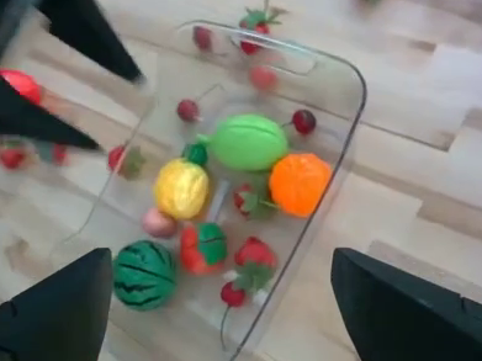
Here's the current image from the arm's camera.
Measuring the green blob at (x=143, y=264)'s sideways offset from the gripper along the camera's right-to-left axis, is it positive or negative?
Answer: positive
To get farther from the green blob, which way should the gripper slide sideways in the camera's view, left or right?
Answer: right
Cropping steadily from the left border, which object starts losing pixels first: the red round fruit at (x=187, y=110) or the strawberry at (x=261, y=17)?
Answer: the red round fruit
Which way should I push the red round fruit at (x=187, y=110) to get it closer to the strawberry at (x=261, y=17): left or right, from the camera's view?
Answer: right
